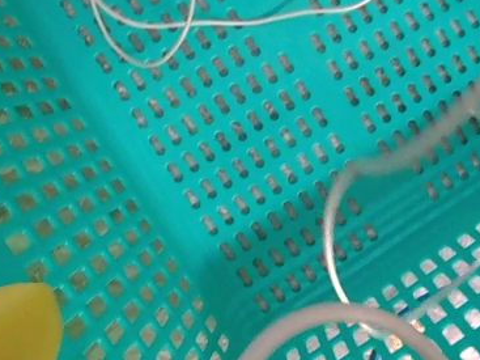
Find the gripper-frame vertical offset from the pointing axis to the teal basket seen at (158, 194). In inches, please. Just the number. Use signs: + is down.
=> 2.5
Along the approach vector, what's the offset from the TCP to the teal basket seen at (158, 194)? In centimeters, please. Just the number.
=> 13.2
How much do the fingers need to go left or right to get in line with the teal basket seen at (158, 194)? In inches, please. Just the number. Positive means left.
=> 2.7
